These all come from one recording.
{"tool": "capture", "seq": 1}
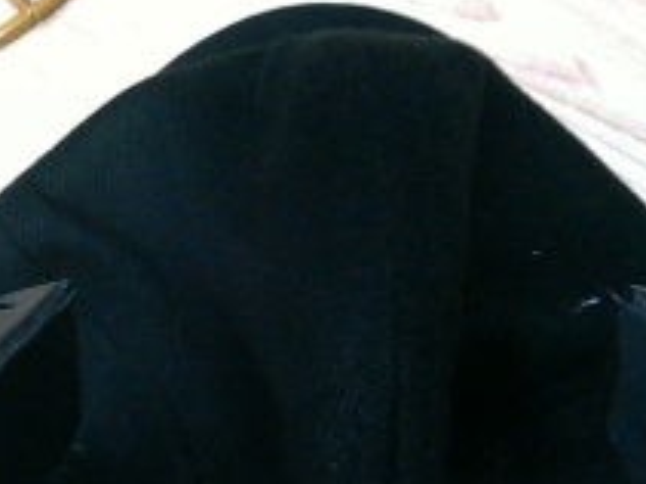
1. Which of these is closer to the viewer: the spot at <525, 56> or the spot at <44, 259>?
the spot at <44, 259>
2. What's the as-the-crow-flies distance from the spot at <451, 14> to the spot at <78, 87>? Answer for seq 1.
12.6 cm
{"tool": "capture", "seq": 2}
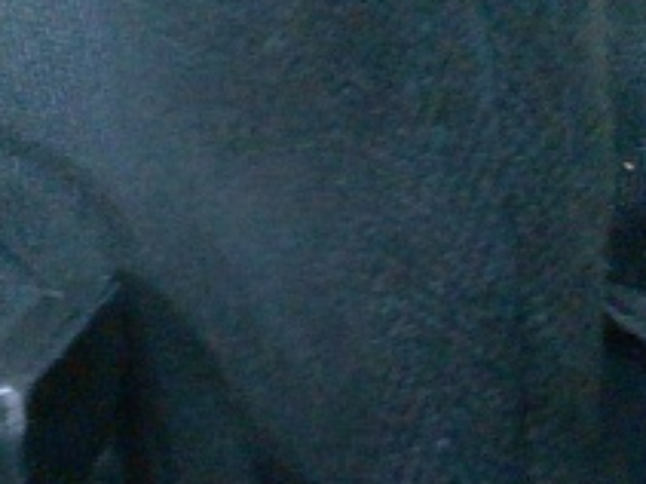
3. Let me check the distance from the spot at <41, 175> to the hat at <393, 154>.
5.7 cm
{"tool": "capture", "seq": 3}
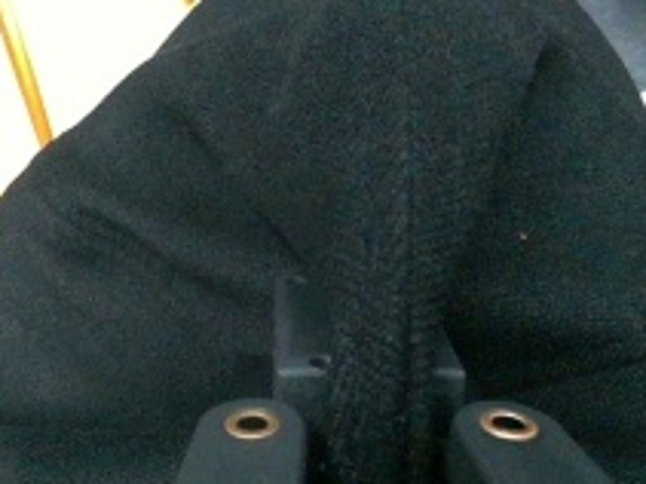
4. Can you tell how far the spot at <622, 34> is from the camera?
163.5 cm
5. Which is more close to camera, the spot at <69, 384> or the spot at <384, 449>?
the spot at <384, 449>
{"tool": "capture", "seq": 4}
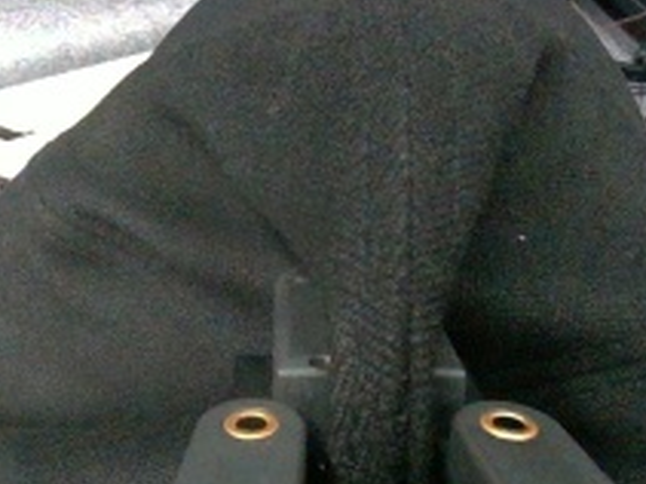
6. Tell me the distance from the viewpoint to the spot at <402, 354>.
8.4 cm
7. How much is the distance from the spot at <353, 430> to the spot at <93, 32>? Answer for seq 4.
166.6 cm
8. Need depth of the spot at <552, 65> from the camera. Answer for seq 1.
22.3 cm
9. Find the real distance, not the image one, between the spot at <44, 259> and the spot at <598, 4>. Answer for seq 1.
19.1 cm
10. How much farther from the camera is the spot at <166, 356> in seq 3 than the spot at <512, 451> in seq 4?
5.2 cm
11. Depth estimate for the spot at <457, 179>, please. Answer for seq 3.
9.2 cm
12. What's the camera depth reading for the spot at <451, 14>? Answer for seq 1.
22.8 cm
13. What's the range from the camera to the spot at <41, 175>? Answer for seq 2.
10.5 cm
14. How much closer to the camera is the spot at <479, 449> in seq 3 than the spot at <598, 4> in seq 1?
15.8 cm
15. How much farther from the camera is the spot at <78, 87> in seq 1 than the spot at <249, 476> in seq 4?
15.7 cm
